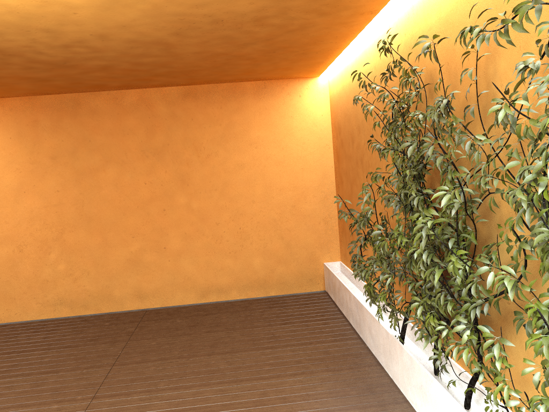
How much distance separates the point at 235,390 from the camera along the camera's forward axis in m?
3.95

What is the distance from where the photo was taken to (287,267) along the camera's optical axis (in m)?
6.74

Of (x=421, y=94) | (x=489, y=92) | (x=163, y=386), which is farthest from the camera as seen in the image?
(x=163, y=386)

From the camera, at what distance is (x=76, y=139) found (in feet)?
20.9

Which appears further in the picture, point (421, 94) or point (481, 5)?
point (421, 94)

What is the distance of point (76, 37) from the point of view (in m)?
3.87

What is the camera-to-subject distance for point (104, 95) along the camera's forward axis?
6349mm

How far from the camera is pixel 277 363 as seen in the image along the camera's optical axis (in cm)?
442

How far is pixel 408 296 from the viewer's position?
409 centimetres

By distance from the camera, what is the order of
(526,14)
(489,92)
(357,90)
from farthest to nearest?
(357,90) → (489,92) → (526,14)

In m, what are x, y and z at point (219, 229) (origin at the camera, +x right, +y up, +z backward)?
(-0.77, -0.33, -6.62)

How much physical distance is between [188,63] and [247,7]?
178cm

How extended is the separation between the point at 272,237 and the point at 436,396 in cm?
390

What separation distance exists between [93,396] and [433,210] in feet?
10.7

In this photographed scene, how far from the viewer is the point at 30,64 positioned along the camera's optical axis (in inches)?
181

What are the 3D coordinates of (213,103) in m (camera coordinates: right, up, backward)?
(-0.83, 1.40, -6.48)

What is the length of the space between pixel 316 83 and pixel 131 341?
408 centimetres

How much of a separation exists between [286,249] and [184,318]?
1692 mm

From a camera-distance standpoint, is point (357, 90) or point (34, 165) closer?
point (357, 90)

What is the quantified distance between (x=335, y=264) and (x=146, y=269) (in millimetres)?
2652

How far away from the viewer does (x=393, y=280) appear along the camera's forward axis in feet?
9.59

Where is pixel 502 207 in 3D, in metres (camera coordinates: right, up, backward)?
(1.21, -0.01, -2.52)

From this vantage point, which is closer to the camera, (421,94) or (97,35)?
(421,94)
